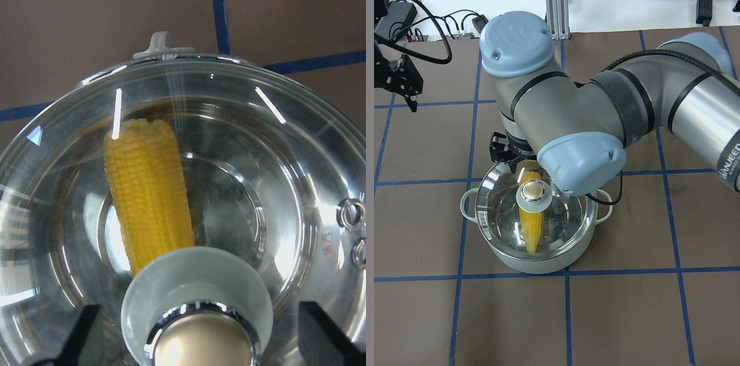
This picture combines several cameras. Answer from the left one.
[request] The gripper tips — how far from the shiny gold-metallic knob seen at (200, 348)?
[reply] 1.7 cm
